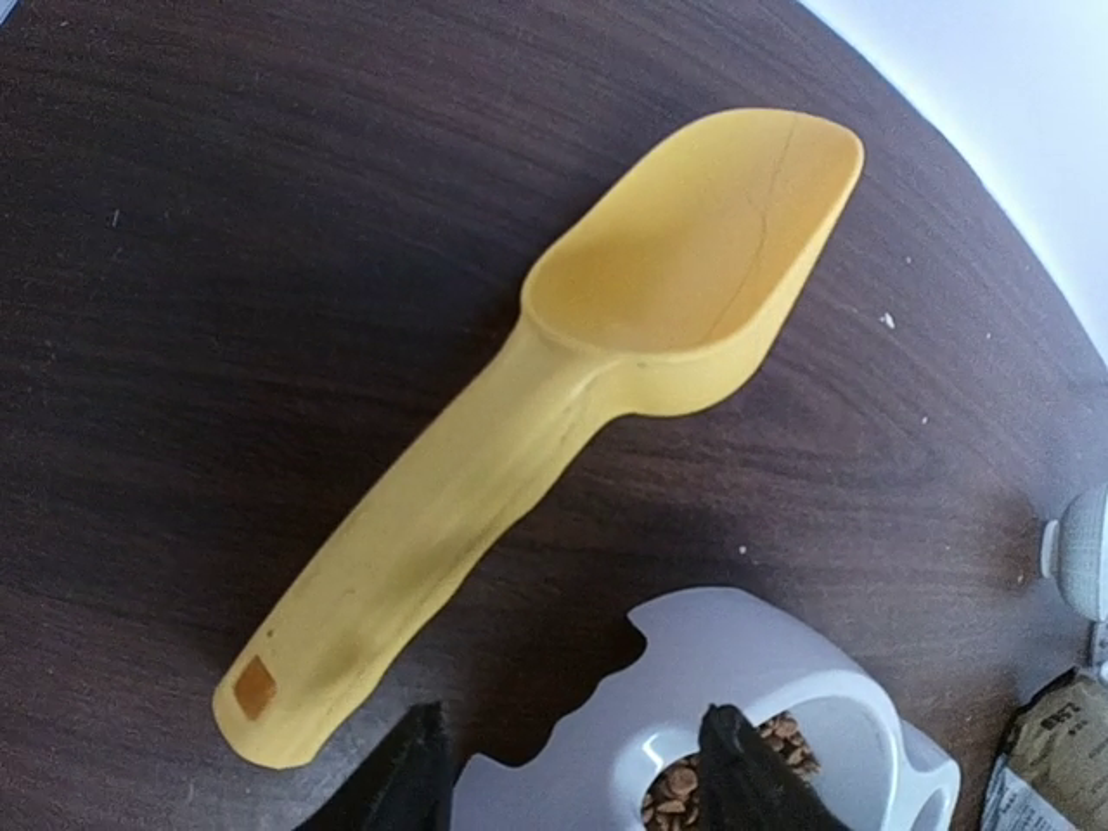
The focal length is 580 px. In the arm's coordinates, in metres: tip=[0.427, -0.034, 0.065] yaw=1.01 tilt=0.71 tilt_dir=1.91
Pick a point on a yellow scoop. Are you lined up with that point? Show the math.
Yellow scoop: at (572, 397)
Where the gripper would land if lowered straight down: (472, 656)
Gap right in the picture ≈ 0.005 m
Gap up in the picture ≈ 0.062 m
Picture right, in the arm's axes = (cos(yaw), sin(yaw)) = (cos(1.01), sin(1.01)) = (0.532, 0.847)
Picture up, in the arm's axes = (-sin(yaw), cos(yaw)) = (-0.847, 0.532)
Move = gap right * picture right + gap up * picture up = 0.005 * (0.532, 0.847) + 0.062 * (-0.847, 0.532) = (-0.050, 0.037) m
New position = tip + move = (0.427, -0.034) + (-0.050, 0.037) = (0.377, 0.003) m
Length of the move = sqrt((-0.050)^2 + 0.037^2) = 0.062 m
Lined up (within 0.02 m)? 0.062 >= 0.02, so no
